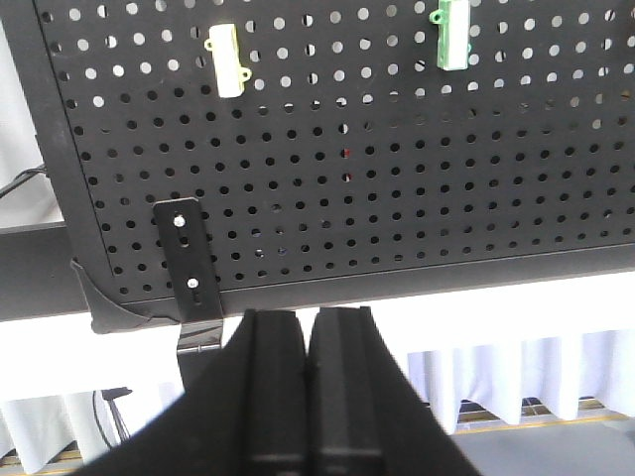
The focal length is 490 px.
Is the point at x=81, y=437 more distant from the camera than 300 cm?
No
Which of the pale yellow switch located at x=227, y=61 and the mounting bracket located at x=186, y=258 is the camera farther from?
Measured from the camera, the farther of the pale yellow switch located at x=227, y=61 and the mounting bracket located at x=186, y=258 is the mounting bracket.
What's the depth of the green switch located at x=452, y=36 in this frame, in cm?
From where the picture was taken, the green switch located at x=452, y=36 is about 26.6 cm away.
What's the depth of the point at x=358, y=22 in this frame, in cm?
The point at x=358, y=22 is at a depth of 27.7 cm.
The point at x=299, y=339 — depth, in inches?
The camera sees the point at x=299, y=339 at a depth of 3.8 in.
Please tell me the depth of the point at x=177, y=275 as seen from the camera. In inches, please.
The point at x=177, y=275 is at a depth of 12.9 in.
